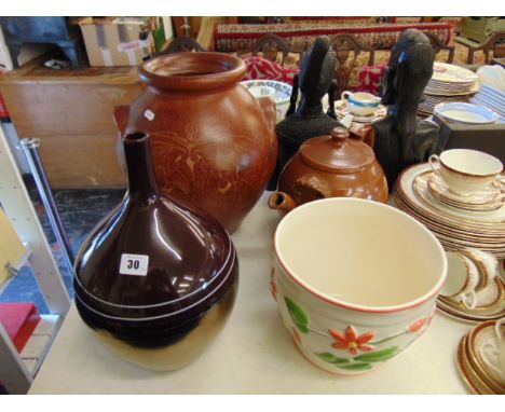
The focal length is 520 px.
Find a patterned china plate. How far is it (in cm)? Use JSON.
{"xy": [358, 119], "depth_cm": 123.5}
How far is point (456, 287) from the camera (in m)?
0.738
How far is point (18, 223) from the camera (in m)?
1.108
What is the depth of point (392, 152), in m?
0.907
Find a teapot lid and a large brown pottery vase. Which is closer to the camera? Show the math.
Teapot lid: at (337, 152), depth ≈ 76.9 cm
Large brown pottery vase: at (155, 273), depth ≈ 58.8 cm
Depths: 58.8 < 76.9
Closer: large brown pottery vase
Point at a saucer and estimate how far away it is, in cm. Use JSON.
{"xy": [465, 201], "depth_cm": 80.2}
